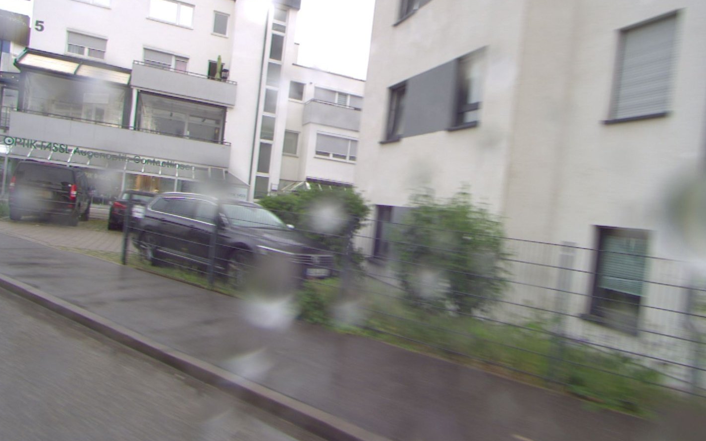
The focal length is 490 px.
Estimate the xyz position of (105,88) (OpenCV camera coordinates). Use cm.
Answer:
(-1366, -699, 2749)

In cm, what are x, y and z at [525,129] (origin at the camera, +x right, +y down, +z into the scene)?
(275, -139, 773)

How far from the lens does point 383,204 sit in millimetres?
11785

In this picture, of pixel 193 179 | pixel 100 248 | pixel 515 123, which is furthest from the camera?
pixel 193 179

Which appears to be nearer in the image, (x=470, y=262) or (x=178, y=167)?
(x=470, y=262)

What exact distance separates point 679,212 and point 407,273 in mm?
3531

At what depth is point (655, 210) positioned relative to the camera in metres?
6.37

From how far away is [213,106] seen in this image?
1107 inches

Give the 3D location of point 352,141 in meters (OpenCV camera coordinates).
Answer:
(-0.05, -4.85, 31.16)

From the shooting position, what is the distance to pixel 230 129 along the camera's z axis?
28.6 m

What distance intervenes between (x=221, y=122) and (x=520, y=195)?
83.9 feet

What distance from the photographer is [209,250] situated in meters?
7.50

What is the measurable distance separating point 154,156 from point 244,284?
864 inches

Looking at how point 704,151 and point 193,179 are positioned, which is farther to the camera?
point 193,179

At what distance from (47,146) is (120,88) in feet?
14.8

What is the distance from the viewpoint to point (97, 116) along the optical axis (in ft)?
85.0

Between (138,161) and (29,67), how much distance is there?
21.2 ft

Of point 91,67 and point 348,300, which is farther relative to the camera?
point 91,67

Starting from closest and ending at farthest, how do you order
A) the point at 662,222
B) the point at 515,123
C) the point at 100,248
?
the point at 662,222, the point at 515,123, the point at 100,248

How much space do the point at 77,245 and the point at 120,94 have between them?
1902 cm

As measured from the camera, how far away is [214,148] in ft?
91.9

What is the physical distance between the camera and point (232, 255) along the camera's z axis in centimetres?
803

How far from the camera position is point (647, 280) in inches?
262
